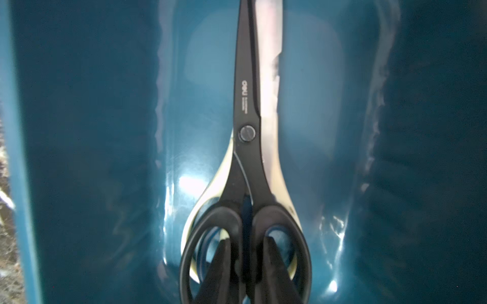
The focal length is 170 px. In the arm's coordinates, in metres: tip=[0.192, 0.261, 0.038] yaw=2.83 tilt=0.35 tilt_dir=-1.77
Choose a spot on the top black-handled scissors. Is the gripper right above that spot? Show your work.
Top black-handled scissors: at (234, 280)
Where the gripper would land: (242, 249)
Gap right in the image ≈ -0.003 m
Gap up in the image ≈ -0.006 m
Image right, in the arm's axes = (cos(yaw), sin(yaw)) = (cos(2.83), sin(2.83)) = (-0.952, 0.307)
Image up, in the arm's axes = (-sin(yaw), cos(yaw)) = (-0.307, -0.952)
Move = gap right × image right + gap up × image up = -0.003 × (-0.952, 0.307) + (-0.006) × (-0.307, -0.952) = (0.005, 0.005) m
Target = tip + move = (0.192, 0.261) + (0.005, 0.005) = (0.197, 0.266) m
Length of the move = √(0.005² + 0.005²) = 0.007 m
Lined up (within 0.02 m)? 0.007 < 0.02, so yes
